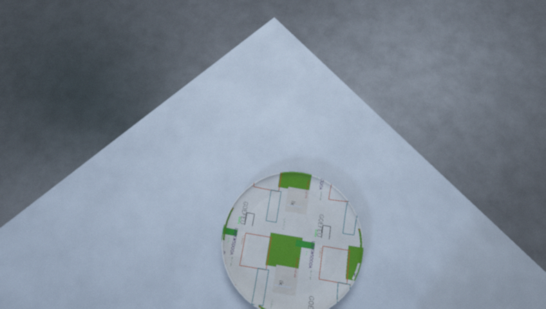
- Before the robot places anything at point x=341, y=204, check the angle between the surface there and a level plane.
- 24°
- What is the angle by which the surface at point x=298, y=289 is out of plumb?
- 90°
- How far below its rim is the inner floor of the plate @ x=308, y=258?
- 1.1 cm
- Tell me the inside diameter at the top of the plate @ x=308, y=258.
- 17.2 cm
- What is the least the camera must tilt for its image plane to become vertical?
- 74°
